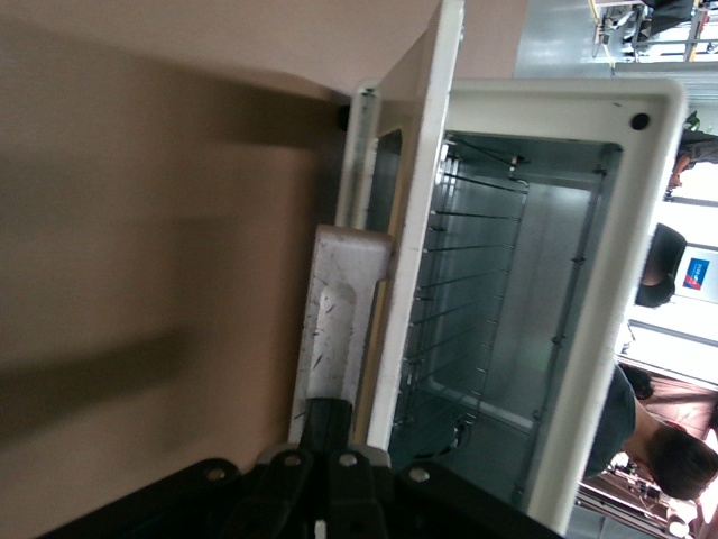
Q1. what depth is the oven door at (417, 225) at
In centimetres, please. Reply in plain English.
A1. The photo places the oven door at (417, 225) at a depth of 13.8 centimeters.

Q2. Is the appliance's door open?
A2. Yes, it's open.

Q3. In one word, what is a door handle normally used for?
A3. Opening

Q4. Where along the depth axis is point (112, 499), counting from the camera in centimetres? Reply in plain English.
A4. The distance from the camera to point (112, 499) comes out to 23.4 centimeters.

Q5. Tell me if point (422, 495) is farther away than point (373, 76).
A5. No.

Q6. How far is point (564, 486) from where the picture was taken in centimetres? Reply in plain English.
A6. Point (564, 486) appears at a camera distance of 22.6 centimeters.

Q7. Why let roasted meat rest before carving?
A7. Resting helps the meat keep its juices when it's cut.

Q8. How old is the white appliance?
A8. The photo can't show how old it is.

